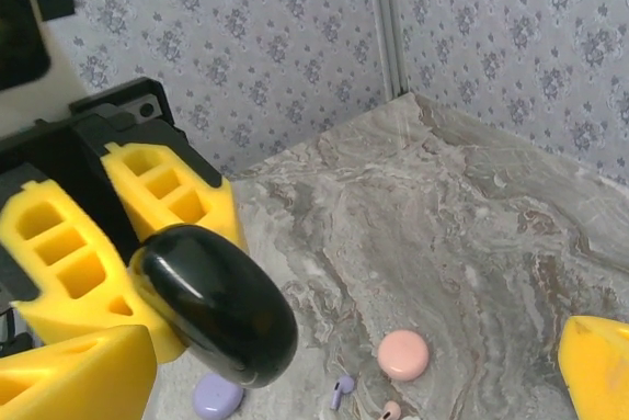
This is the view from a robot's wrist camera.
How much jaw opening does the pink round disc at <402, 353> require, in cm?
around 5 cm
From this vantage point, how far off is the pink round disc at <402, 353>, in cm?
around 41 cm
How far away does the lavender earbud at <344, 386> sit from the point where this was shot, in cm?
around 40 cm
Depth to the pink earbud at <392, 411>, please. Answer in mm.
around 373 mm
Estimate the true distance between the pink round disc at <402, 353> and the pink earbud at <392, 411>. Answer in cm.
around 5 cm
